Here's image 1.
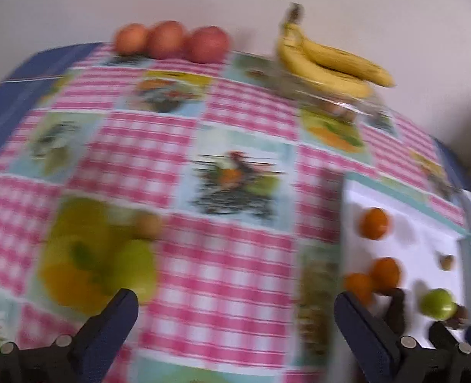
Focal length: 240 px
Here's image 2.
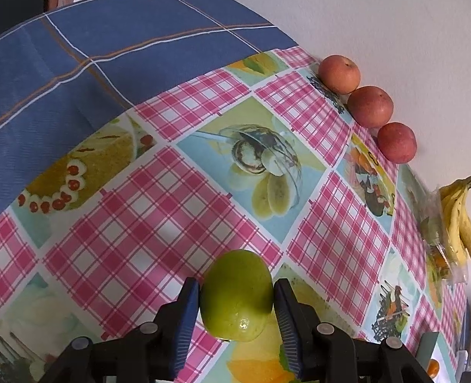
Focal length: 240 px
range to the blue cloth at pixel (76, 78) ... 6 inches.
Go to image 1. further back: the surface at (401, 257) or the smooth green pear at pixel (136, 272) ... The surface at (401, 257).
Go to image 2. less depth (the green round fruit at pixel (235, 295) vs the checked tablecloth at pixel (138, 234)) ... The green round fruit.
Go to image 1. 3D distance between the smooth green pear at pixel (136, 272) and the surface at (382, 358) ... 6 inches.
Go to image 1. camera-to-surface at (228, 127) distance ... 11 inches.
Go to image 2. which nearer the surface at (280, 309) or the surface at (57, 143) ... The surface at (280, 309).
